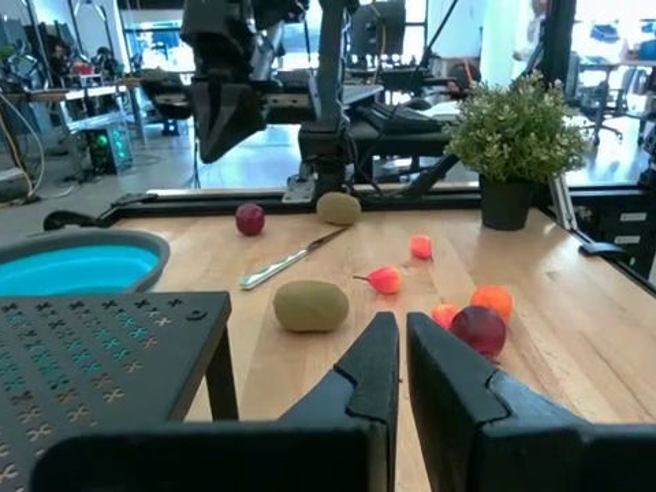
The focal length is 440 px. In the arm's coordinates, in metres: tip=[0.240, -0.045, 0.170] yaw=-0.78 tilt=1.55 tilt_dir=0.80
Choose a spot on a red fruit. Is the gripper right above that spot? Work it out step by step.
Red fruit: pixel (477, 323)
Spot straight below the gripper: below the image
Offset right in the image ≈ 0.085 m
Offset up in the image ≈ 0.221 m
Image right, in the arm's axes = (cos(yaw), sin(yaw)) = (cos(-0.78), sin(-0.78)) = (0.711, -0.703)
Image up, in the arm's axes = (-sin(yaw), cos(yaw)) = (0.703, 0.711)
Move = offset right × image right + offset up × image up = 0.085 × (0.711, -0.703) + 0.221 × (0.703, 0.711) = (0.216, 0.097) m
Target = tip + move = (0.240, -0.045) + (0.216, 0.097) = (0.456, 0.052) m
Distance to move = √(0.216² + 0.097²) = 0.237 m
Lined up (within 0.02 m)? 0.237 ≥ 0.02, so no
